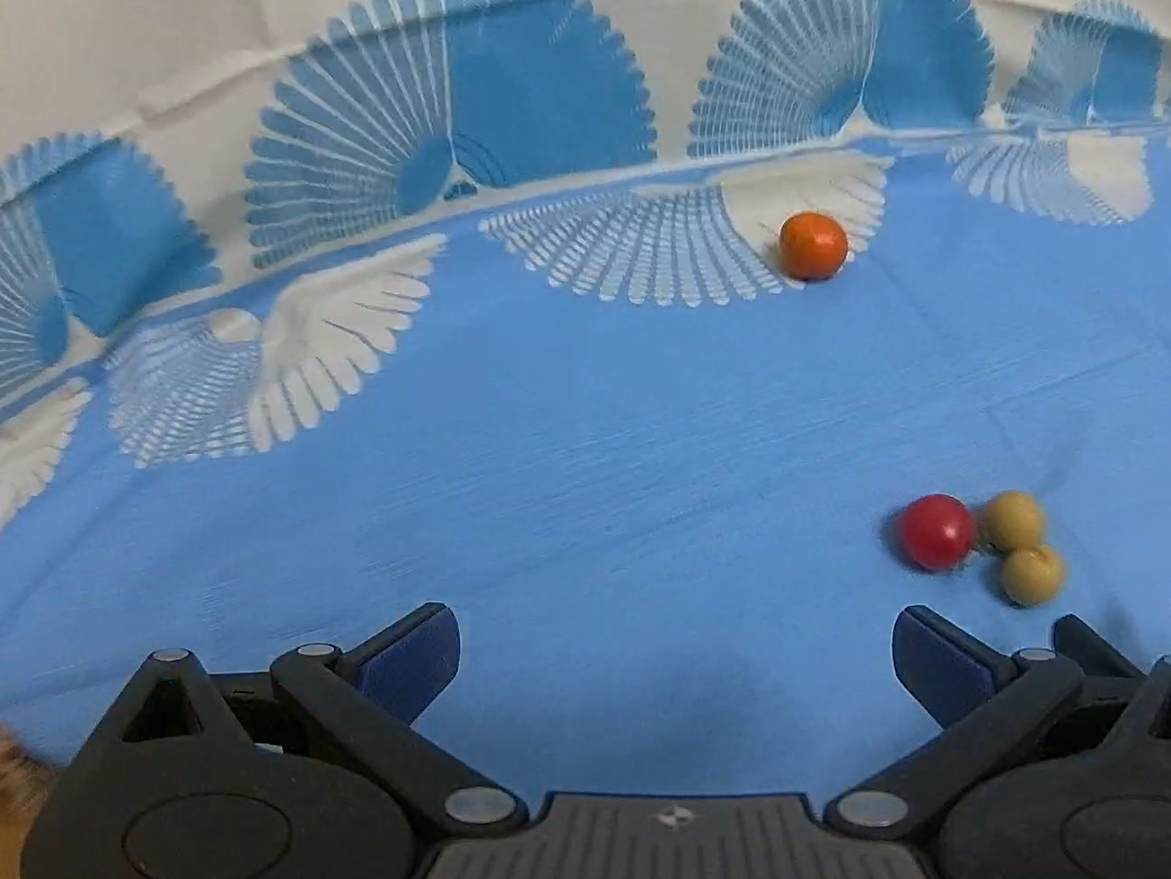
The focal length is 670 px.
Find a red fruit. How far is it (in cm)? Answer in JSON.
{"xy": [935, 528], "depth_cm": 25.2}
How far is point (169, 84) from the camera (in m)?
0.264
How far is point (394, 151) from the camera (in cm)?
35.5
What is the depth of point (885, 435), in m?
0.300
